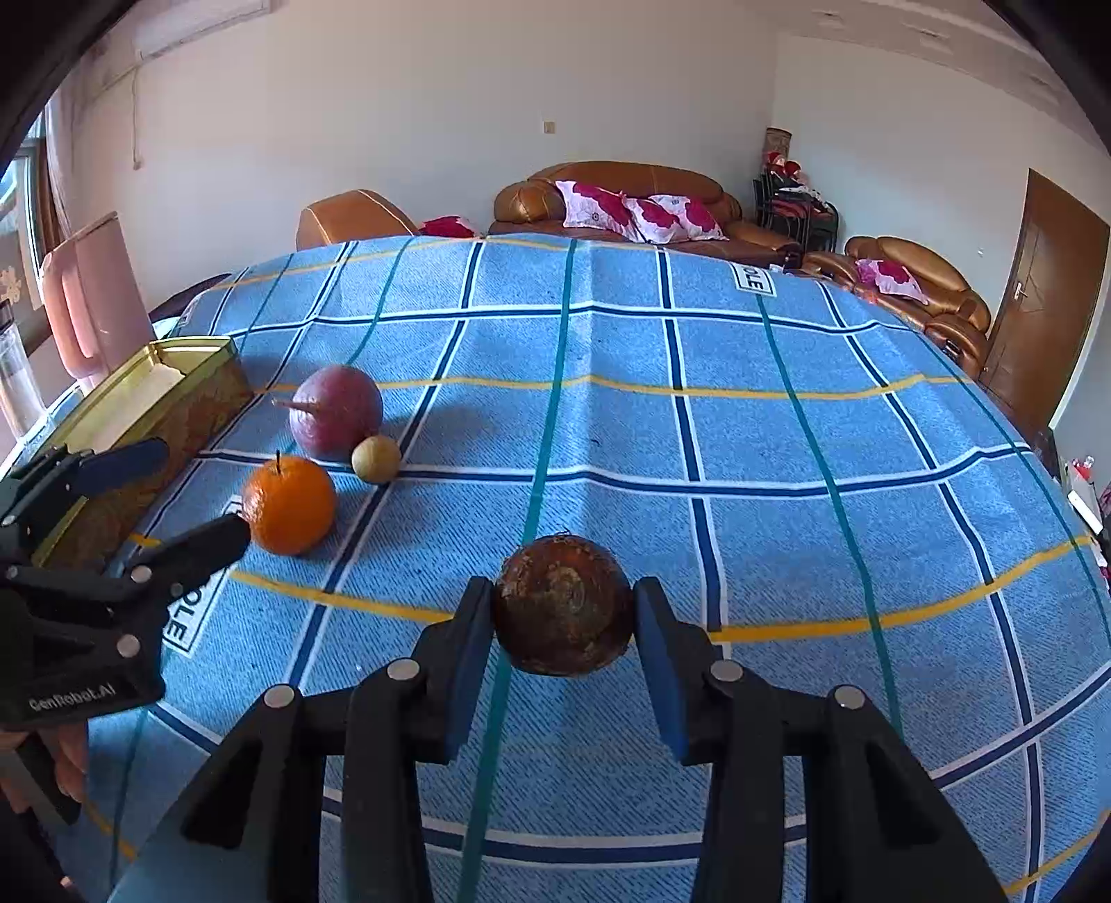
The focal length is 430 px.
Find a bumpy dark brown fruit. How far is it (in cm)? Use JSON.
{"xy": [564, 597], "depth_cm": 10.8}
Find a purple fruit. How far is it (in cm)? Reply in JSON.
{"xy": [337, 406], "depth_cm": 18.3}
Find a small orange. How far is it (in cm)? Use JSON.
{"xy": [291, 493], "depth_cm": 15.2}
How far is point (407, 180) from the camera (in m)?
1.89
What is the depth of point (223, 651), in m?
0.13
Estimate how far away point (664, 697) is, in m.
0.08
